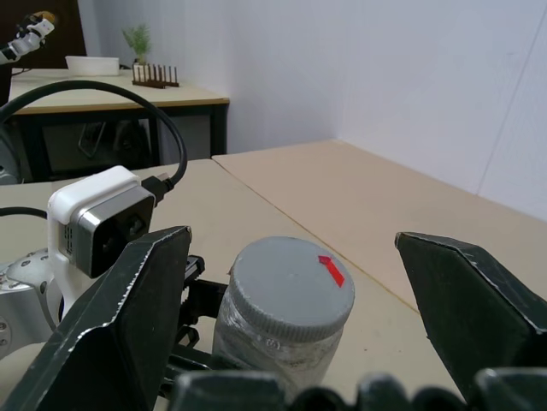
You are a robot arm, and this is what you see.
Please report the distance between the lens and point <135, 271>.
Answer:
6.8 cm
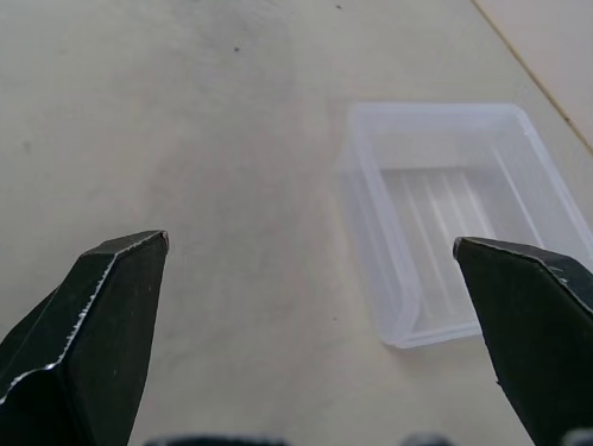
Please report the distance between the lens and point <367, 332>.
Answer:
20.6 cm
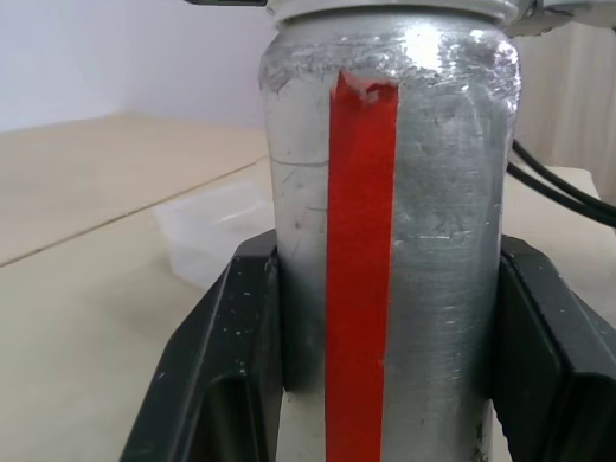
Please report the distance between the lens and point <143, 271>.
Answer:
29.9 cm
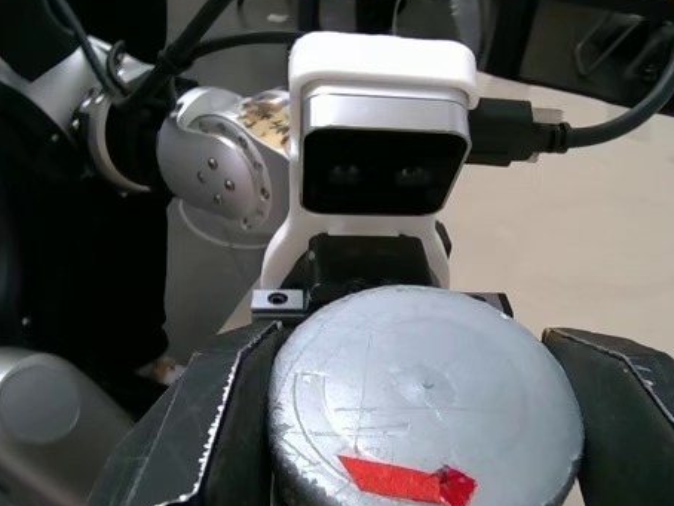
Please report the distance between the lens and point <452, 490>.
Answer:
7.1 cm
